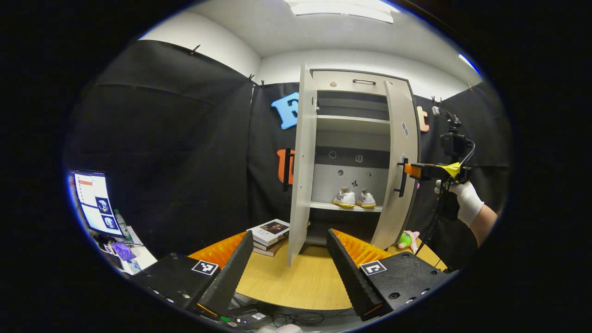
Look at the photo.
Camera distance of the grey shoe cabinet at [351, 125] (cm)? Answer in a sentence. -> In camera coordinates, the grey shoe cabinet at [351, 125] has a depth of 64 centimetres.
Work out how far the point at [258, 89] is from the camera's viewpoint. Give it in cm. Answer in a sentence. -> The photo places the point at [258, 89] at a depth of 107 centimetres.
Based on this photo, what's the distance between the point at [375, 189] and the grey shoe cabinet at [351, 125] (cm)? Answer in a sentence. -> The Euclidean distance from the point at [375, 189] to the grey shoe cabinet at [351, 125] measures 44 centimetres.
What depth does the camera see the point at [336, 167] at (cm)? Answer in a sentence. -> The z-distance from the camera to the point at [336, 167] is 79 centimetres.
